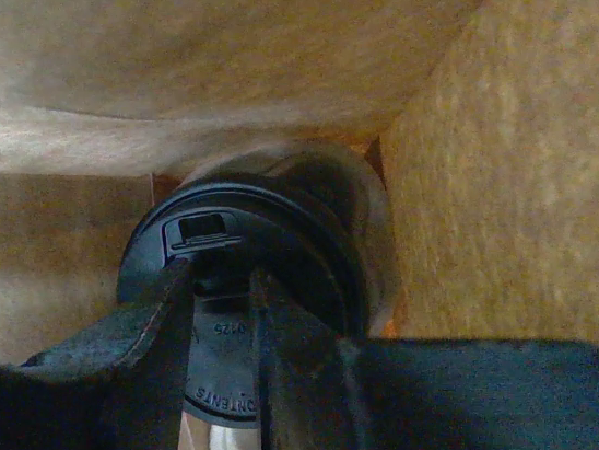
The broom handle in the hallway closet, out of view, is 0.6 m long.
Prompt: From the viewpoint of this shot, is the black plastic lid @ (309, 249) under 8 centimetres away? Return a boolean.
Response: false

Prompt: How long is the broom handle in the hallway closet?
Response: The broom handle is 0.6 m long.

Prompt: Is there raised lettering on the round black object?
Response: Yes, there is.

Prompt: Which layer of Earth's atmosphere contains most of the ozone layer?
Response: Most of the ozone layer is in the stratosphere.

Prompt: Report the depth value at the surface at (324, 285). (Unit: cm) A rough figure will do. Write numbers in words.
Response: thirteen centimetres

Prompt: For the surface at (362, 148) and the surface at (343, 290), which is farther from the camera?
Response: the surface at (362, 148)

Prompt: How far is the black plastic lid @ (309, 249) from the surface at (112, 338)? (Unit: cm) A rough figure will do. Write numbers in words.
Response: six centimetres

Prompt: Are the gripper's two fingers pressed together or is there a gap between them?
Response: There is a gap between the two fingers.

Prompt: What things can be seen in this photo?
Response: A cup with a black plastic lid, dark gripper fingers, and brown paper-like walls around them.

